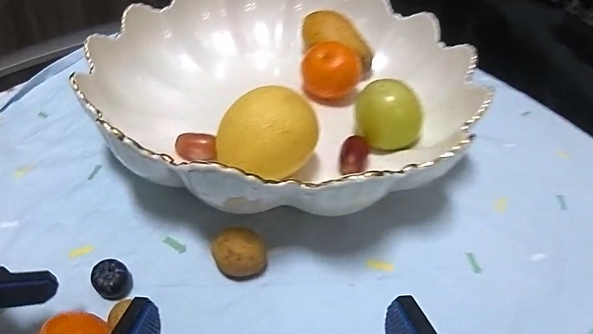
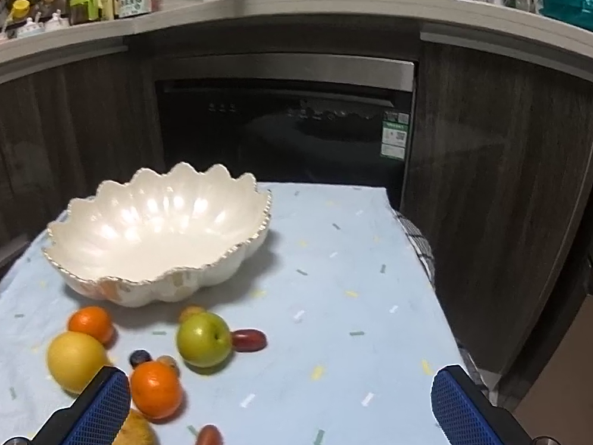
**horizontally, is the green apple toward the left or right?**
left

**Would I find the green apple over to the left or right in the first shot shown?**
right

